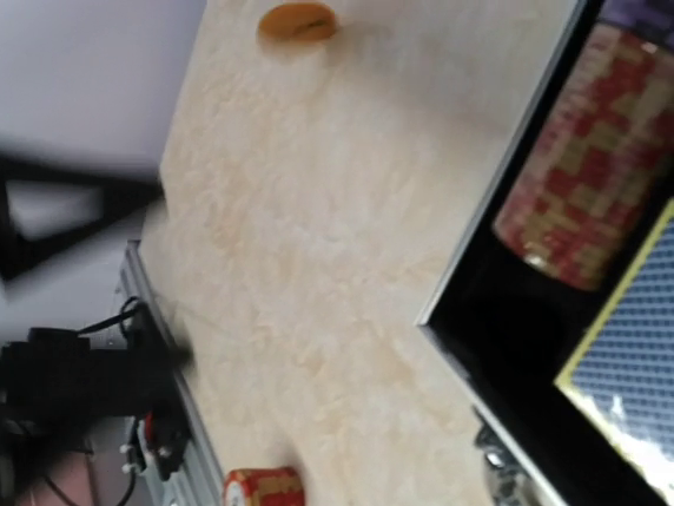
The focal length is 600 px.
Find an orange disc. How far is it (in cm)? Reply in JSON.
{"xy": [305, 23], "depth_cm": 33.8}
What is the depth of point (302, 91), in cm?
37.9
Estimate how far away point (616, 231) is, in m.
0.155
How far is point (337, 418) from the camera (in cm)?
31.6
